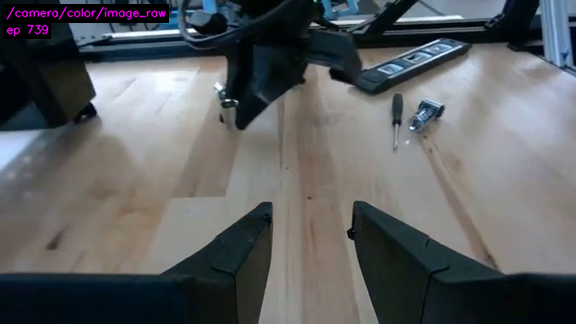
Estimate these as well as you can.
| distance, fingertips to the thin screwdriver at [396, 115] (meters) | 0.223 |
